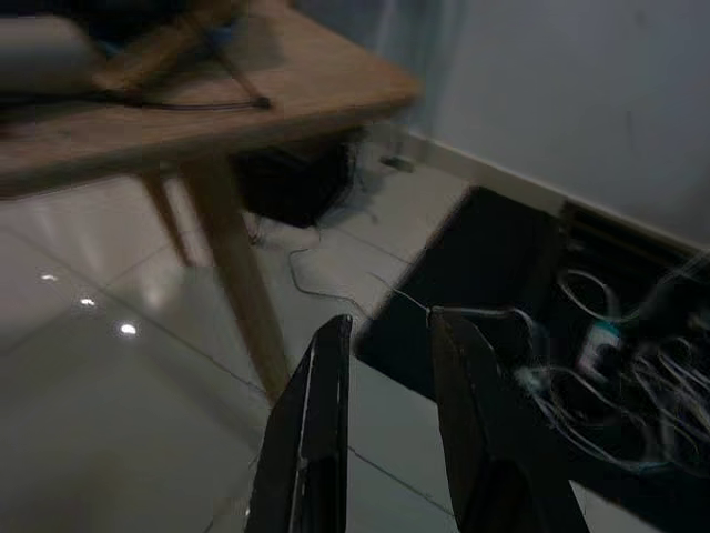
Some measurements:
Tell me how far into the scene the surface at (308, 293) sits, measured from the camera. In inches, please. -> Looks like 45.6 in.
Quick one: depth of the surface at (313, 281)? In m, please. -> Its depth is about 1.191 m.
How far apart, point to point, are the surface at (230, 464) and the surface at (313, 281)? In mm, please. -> ~481 mm
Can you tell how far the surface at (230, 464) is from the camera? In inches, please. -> Somewhere near 34.4 in.
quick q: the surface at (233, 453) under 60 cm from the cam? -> no
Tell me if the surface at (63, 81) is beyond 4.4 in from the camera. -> yes
